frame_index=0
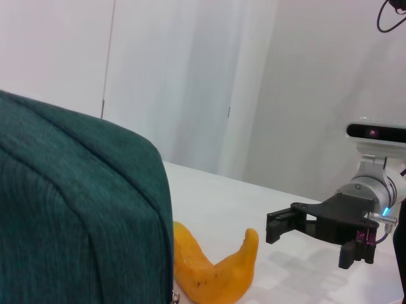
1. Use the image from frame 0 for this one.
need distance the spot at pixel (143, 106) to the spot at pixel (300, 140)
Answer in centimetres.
81.9 centimetres.
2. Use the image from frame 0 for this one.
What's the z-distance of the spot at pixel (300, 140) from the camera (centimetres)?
150.4 centimetres.
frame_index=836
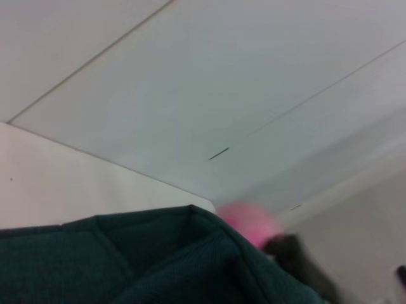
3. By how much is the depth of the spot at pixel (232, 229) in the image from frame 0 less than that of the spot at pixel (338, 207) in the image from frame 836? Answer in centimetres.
84.5 centimetres.
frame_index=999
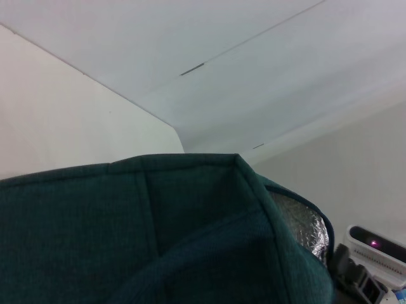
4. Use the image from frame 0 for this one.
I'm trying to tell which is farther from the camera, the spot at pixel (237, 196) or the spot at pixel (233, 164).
The spot at pixel (233, 164).
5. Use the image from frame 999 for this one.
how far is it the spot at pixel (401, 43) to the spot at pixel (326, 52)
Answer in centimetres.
20.5 centimetres.
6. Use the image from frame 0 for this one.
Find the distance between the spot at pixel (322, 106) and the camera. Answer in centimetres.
146.9 centimetres.
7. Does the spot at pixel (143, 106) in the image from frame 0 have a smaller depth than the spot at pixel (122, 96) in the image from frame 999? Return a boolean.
False
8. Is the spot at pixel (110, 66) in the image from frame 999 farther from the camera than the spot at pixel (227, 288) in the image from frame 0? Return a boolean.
True
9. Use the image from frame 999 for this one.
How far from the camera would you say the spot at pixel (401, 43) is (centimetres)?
81.3 centimetres.
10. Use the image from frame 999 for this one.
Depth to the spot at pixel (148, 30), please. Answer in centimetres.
49.3 centimetres.
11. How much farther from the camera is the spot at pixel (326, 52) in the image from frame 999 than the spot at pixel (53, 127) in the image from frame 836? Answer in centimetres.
23.6 centimetres.
